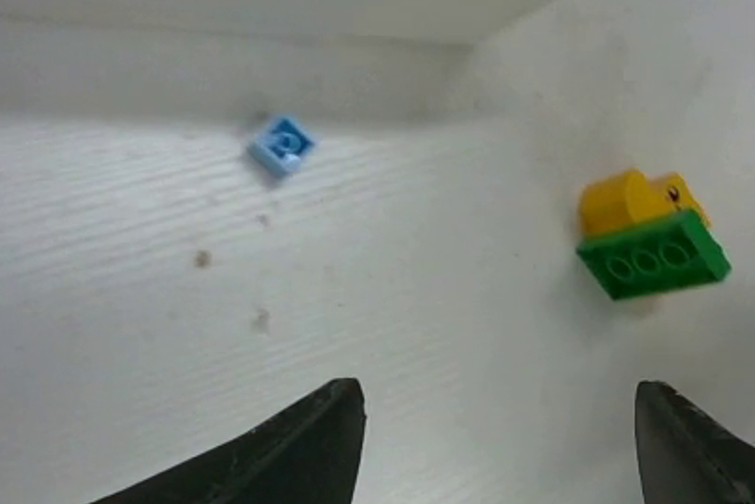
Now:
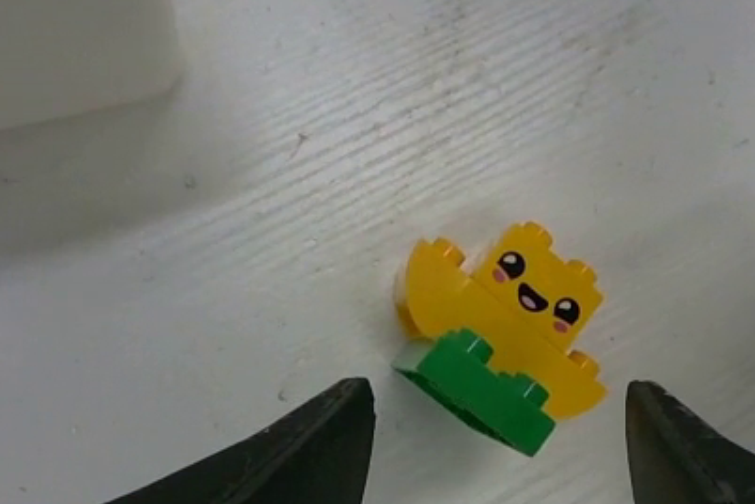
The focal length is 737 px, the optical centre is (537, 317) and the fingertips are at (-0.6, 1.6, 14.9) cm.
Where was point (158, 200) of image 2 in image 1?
[457, 111]
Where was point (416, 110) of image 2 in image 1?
[598, 99]
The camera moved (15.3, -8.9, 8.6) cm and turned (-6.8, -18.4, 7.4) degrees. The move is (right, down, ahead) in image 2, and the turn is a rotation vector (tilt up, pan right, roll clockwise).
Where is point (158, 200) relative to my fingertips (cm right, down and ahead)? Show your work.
In image 1: (457, 111)
Lens distortion: small
Corrected for the turn = (457, 111) rotated by (6.8, 18.4, -7.4) degrees = (664, 7)
Parallax in x = 664 − 158 = 506 px
Pixels from centre = 664 − 537 = 127 px
Depth = (focal length × move right − pixels from centre × move ahead) ÷ parallax = (737 × 15.3 − 127 × 8.6) ÷ 506 = (11276.1 − 1092.2) ÷ 506 = 10183.9 ÷ 506 = 20.1 cm
Right of the camera = (x − centre x) × depth ÷ focal length = (158 − 537) × 20.1 ÷ 737 = -10.3 cm
Down from the camera = (y − centre y) × depth ÷ focal length = (200 − 317) × 20.1 ÷ 737 = -3.2 cm
Offset = (right, down, depth) − fingertips = (-10.3, -3.2, 20.1) − (-0.6, 1.6, 14.9) = (-9.7, -4.8, 5.2) cm
Between the fingers? no
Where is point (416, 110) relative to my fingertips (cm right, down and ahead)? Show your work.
In image 1: (598, 99)
Lens distortion: small
Corrected for the turn = (598, 99) rotated by (6.8, 18.4, -7.4) degrees = (821, -46)
Parallax in x = 821 − 416 = 405 px
Pixels from centre = 821 − 537 = 284 px
Depth = (focal length × move right − pixels from centre × move ahead) ÷ parallax = (737 × 15.3 − 284 × 8.6) ÷ 405 = (11276.1 − 2442.4) ÷ 405 = 8833.7 ÷ 405 = 21.8 cm
Right of the camera = (x − centre x) × depth ÷ focal length = (416 − 537) × 21.8 ÷ 737 = -3.6 cm
Down from the camera = (y − centre y) × depth ÷ focal length = (110 − 317) × 21.8 ÷ 737 = -6.1 cm
Offset = (right, down, depth) − fingertips = (-3.6, -6.1, 21.8) − (-0.6, 1.6, 14.9) = (-3.0, -7.7, 6.9) cm
Between the fingers? no
